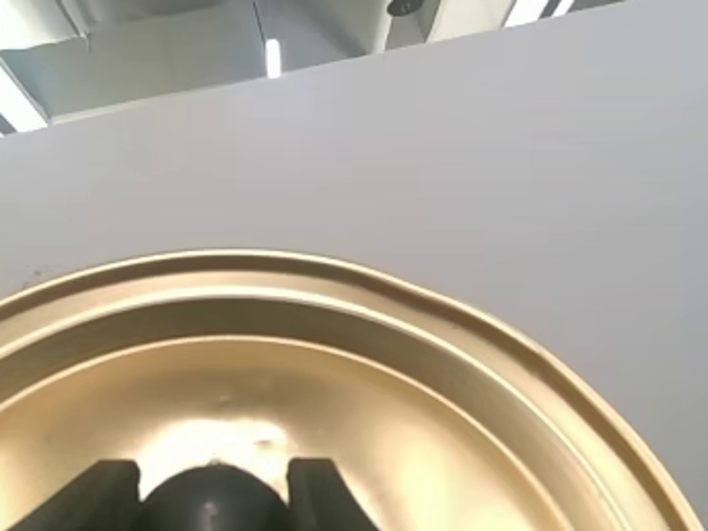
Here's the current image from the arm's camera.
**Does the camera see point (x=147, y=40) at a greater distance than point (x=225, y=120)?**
Yep.

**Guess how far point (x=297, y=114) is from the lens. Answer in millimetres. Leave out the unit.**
432

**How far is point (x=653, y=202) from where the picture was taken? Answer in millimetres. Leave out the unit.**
393

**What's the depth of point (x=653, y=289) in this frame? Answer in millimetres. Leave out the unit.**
356

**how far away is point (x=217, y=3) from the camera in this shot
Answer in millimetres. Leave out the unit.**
2706

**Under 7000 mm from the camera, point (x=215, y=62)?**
Yep.

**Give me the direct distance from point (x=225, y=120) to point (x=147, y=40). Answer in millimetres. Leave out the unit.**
2906

